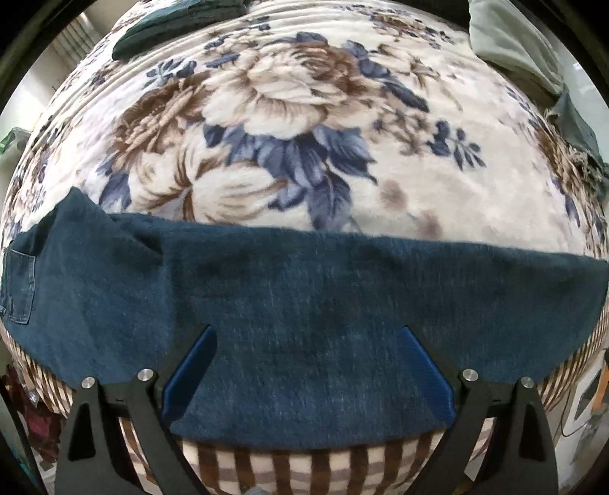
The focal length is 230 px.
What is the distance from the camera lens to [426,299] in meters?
0.16

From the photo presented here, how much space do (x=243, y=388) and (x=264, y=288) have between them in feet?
0.25

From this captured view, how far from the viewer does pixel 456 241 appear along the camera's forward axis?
0.16 m

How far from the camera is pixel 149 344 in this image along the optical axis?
0.497 feet

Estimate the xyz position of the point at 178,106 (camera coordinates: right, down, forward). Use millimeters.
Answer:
(-147, -175, 196)

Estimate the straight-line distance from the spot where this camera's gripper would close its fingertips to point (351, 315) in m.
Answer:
0.04

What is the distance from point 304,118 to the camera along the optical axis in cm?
18.5

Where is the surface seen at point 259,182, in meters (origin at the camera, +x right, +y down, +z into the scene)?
(-0.037, -0.060, 0.174)

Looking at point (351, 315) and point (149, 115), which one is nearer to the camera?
point (351, 315)

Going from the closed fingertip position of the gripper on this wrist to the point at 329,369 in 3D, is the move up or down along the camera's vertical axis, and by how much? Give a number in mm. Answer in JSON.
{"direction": "down", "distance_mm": 44}

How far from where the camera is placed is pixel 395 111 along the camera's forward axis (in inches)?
7.41

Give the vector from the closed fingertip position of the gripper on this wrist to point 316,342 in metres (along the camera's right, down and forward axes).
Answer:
(0.007, 0.024, 0.027)

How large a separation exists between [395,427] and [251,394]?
111 mm

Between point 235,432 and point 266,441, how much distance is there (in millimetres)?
24

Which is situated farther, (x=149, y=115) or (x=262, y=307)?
(x=149, y=115)

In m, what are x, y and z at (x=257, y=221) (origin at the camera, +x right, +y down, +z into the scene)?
(-0.037, -0.028, 0.169)

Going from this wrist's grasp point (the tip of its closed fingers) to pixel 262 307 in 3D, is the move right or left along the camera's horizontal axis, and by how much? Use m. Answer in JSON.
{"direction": "left", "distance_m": 0.031}

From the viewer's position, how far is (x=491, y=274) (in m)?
0.16

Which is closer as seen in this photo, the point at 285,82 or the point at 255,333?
the point at 255,333

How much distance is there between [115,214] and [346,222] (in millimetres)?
214

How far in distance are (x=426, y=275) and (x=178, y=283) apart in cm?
18.5

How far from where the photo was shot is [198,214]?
171mm

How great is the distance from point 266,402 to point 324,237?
0.13m

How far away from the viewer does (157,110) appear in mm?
199

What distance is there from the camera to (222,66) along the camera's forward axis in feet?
0.68
